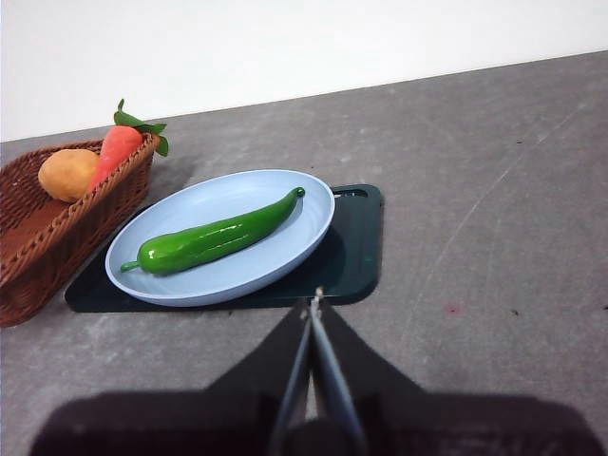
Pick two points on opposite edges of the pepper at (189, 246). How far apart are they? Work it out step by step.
Actual span ≈ 15.0 cm
Edges: (122, 270), (291, 211)
Span in pixels = √((291 − 122)² + (270 − 211)²) = 179 px
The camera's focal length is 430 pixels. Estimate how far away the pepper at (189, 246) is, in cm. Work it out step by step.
Depth = focal length × actual span / span in pixels = 430 × 15.0 / 179 = 36.0 cm
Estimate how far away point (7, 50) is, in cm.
76.7
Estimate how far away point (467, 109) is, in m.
0.547
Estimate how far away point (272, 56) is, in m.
0.707
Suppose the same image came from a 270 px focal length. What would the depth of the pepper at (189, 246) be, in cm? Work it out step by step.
Depth = focal length × actual span / span in pixels = 270 × 15.0 / 179 = 22.6 cm
